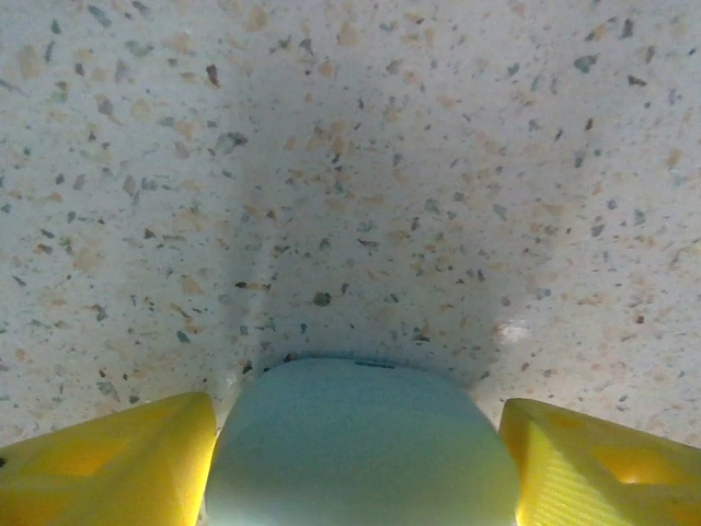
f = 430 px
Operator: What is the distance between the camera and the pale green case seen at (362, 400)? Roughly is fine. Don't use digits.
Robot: Seventy-eight millimetres.
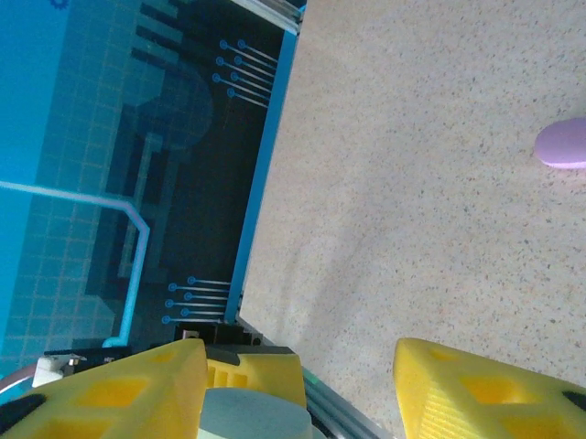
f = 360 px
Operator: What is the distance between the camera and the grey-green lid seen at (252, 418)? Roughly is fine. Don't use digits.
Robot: One hundred twenty-five millimetres.
